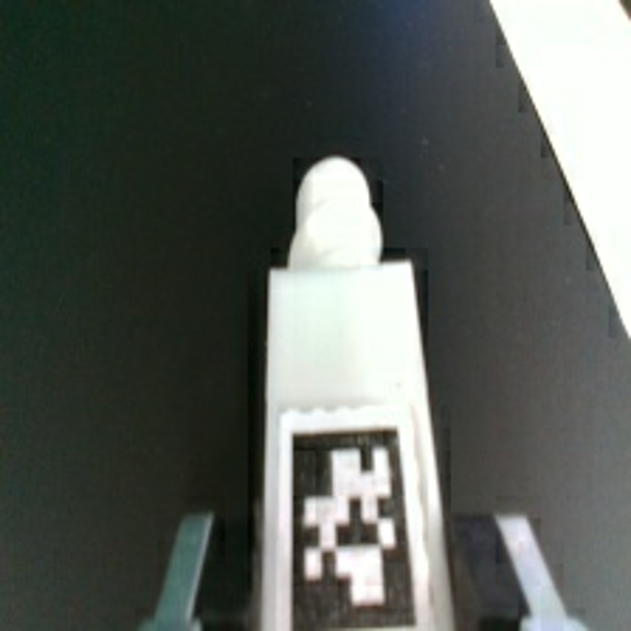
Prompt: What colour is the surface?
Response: Black or very dark grey

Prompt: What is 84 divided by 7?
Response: 12

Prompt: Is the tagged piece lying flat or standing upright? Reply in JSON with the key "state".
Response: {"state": "lying flat"}

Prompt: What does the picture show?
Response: A white piece with a rounded, ridged end and a square black-and-white marker lies on a dark surface, with parts of a gripper at the bottom edge.

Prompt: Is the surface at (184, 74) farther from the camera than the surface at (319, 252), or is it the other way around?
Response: The surface at (184, 74).

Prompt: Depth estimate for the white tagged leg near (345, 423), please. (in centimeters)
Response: 7.3 cm.

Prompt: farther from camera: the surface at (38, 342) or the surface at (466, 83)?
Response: The surface at (466, 83).

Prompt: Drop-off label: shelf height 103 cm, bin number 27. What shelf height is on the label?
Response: The shelf height is 103 cm.

